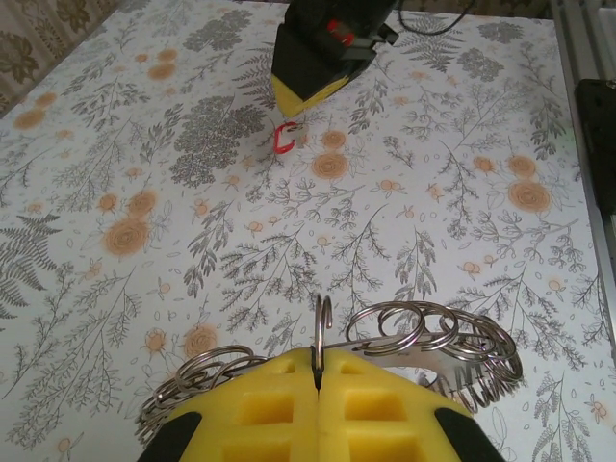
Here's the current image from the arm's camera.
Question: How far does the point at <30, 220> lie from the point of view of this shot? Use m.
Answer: Approx. 0.391 m

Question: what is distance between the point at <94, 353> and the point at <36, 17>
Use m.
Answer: Approx. 0.545 m

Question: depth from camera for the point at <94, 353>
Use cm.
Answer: Approx. 30.7 cm

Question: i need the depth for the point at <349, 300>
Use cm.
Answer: Approx. 31.8 cm

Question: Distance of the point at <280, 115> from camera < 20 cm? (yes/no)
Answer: No

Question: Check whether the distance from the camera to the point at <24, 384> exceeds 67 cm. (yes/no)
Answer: No

